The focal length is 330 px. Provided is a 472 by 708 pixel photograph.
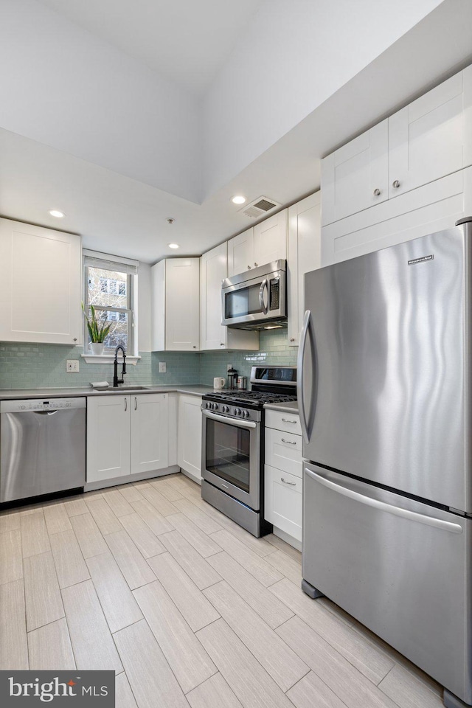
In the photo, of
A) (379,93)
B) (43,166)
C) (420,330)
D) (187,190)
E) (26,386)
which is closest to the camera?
(420,330)

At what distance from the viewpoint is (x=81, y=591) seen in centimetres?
172

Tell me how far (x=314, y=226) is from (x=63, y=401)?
2477 millimetres

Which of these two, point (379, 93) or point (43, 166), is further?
point (43, 166)

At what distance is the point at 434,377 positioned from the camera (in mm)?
1177

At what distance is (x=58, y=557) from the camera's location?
6.63 ft

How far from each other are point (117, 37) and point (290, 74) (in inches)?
46.5

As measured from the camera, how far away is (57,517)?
253 cm

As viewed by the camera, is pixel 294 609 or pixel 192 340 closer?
pixel 294 609

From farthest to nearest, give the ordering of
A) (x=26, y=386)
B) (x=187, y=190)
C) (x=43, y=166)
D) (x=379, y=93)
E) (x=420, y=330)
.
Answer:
(x=26, y=386), (x=187, y=190), (x=43, y=166), (x=379, y=93), (x=420, y=330)

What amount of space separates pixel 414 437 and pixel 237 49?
2529 millimetres

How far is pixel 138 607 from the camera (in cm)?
162

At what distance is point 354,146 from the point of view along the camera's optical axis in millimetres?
1797

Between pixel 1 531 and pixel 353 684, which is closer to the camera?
pixel 353 684

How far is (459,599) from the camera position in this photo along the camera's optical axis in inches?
43.4

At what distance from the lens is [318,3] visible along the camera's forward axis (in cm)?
159

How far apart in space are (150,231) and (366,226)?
6.96ft

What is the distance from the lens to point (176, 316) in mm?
3713

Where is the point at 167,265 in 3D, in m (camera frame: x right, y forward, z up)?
(-0.79, 3.77, 1.01)

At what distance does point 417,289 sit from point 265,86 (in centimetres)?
159

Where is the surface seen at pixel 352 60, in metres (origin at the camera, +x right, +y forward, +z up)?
(0.52, 1.44, 1.29)

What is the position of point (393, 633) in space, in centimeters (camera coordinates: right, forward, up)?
(62, 130, -111)

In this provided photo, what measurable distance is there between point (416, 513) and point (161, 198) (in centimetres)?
253
